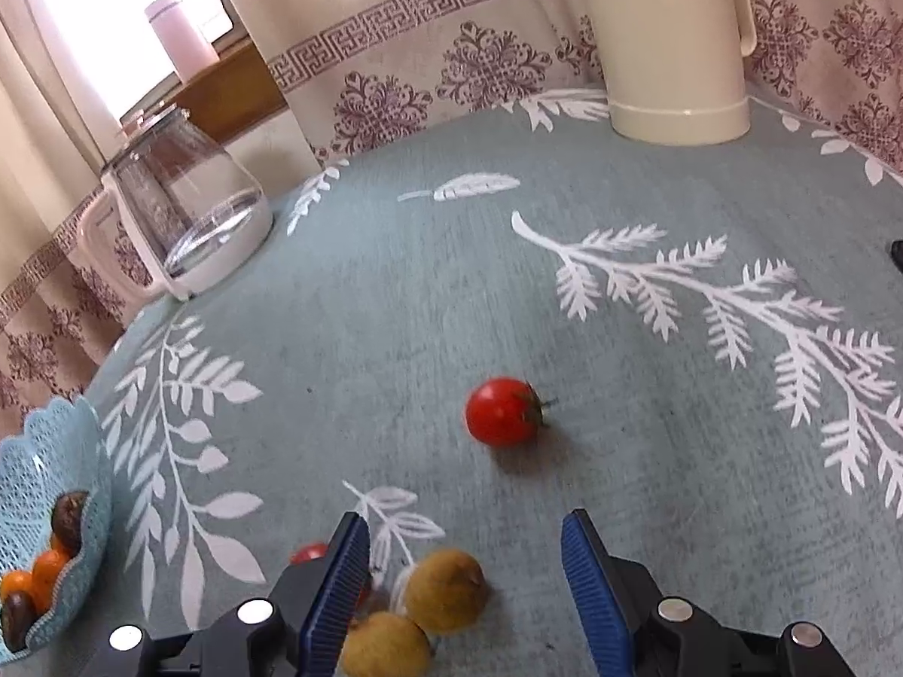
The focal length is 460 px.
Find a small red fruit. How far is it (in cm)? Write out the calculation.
Location: (504, 413)
Opposite edges: (465, 411), (541, 411)
Size in pixels = 541 - 465 = 76 px
Actual size ≈ 2.8 cm
Distance = focal length * actual size / size in pixels = 460 * 2.8 / 76 = 16.9 cm
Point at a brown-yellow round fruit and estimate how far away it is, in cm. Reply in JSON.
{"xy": [387, 651], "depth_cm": 12.3}
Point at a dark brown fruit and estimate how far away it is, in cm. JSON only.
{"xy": [74, 512], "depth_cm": 19.8}
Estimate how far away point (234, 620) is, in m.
0.068
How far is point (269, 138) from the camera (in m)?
0.543
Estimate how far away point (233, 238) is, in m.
0.412
